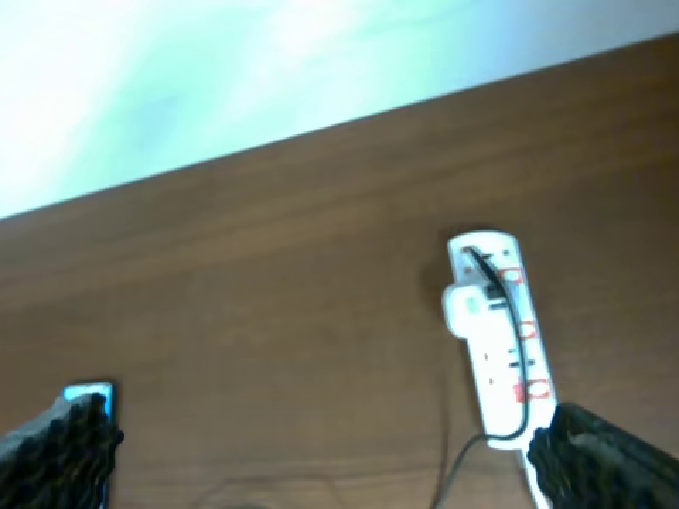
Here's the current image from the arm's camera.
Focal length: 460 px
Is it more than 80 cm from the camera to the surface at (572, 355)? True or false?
False

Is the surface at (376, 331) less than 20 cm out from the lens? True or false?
False

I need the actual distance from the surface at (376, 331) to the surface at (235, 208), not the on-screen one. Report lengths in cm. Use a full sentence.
The segment joining the surface at (376, 331) and the surface at (235, 208) has a length of 24.4 cm.

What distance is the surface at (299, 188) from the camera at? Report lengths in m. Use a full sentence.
Looking through the camera, the surface at (299, 188) is about 0.578 m away.

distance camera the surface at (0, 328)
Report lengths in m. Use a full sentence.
The estimated depth of the surface at (0, 328) from the camera is 0.627 m.

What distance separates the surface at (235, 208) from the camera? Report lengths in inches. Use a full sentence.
From where the picture was taken, the surface at (235, 208) is about 23.3 in away.

